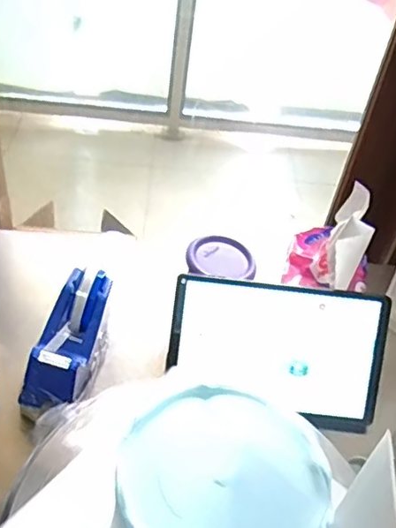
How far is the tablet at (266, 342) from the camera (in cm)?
65.8
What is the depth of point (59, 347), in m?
0.613
